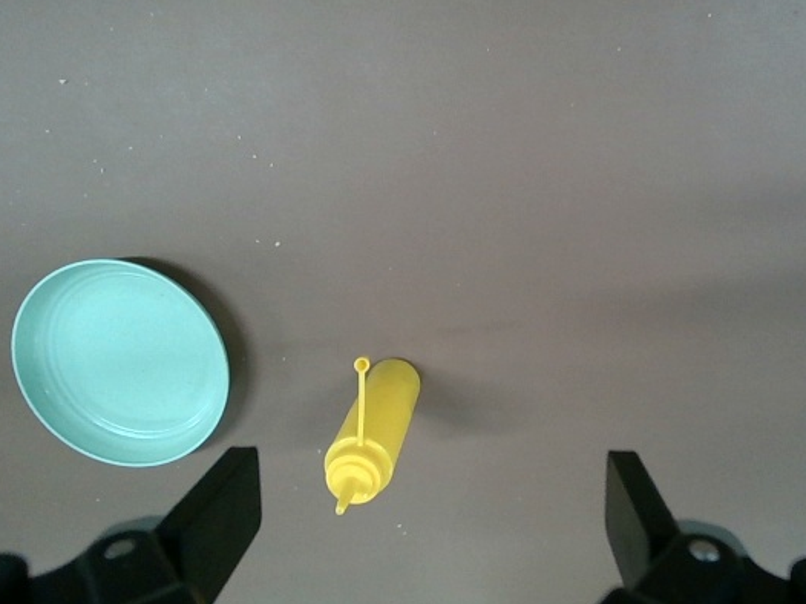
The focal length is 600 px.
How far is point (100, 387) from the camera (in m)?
0.552
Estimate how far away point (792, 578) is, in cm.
9.9
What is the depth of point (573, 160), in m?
0.484
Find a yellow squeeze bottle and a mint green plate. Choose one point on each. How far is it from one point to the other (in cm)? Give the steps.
Yellow squeeze bottle: at (360, 459), depth ≈ 25.6 cm
Mint green plate: at (118, 356), depth ≈ 54.3 cm
Offset in the image plane ≈ 28.2 cm
Depth offset = 54.3 - 25.6 = 28.7 cm
Distance = √(offset in the image plane² + depth offset²) = √(28.2² + 28.7²) = 40.2 cm
